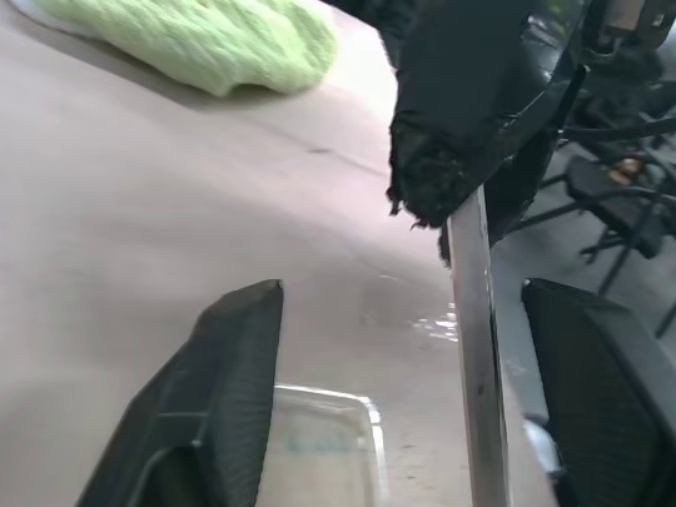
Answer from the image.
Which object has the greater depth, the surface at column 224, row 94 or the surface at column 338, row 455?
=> The surface at column 224, row 94.
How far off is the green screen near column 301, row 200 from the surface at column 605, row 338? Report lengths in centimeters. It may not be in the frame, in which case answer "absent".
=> absent
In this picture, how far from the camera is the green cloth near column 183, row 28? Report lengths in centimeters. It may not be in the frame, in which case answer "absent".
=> 29.9 cm.
